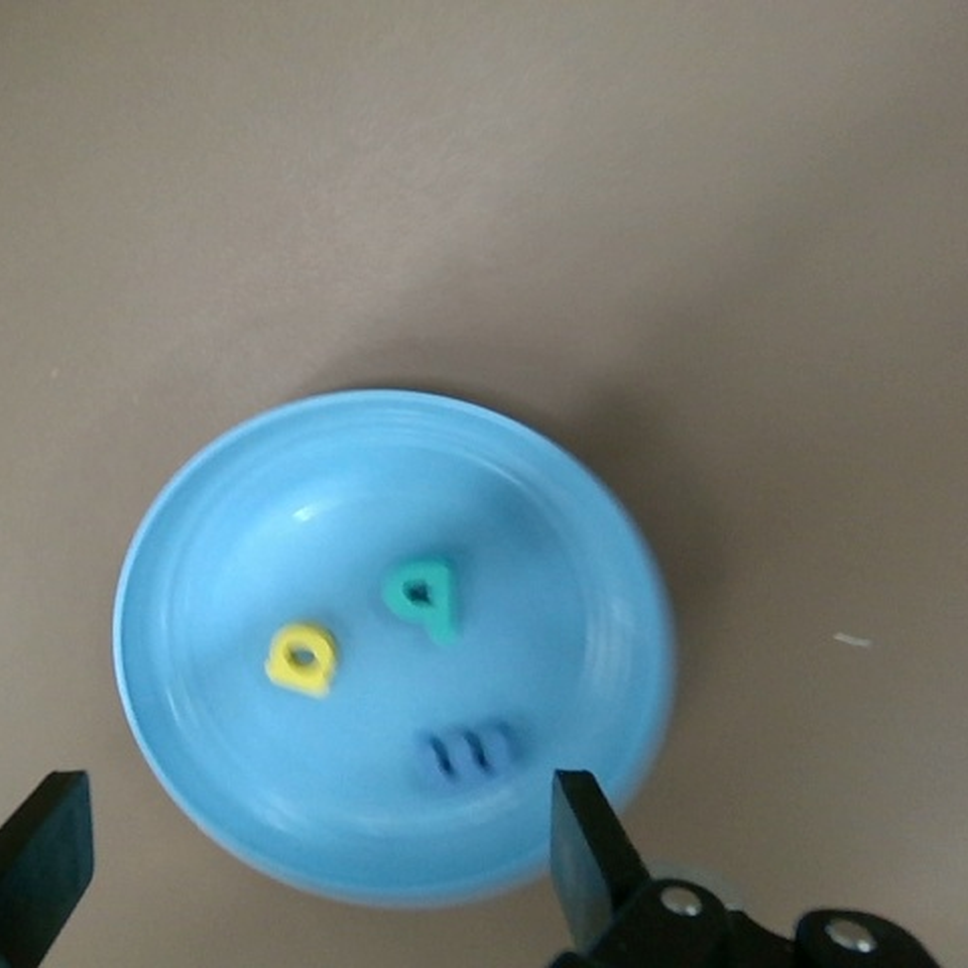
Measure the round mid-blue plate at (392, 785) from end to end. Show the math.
True size ≈ 19.7 cm
Opposite edges: (115, 648), (670, 648)
Size in pixels = 670 - 115 = 555 px
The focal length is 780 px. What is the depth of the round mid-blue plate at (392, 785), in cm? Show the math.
Distance from the camera = focal length · true size / size in pixels = 780 · 19.7 / 555 = 27.7 cm
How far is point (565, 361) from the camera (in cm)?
27.0
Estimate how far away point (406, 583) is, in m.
0.282
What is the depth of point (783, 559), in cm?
27.9
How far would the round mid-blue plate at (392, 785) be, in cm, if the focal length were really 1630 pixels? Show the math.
Distance from the camera = focal length · true size / size in pixels = 1630 · 19.7 / 555 = 57.9 cm
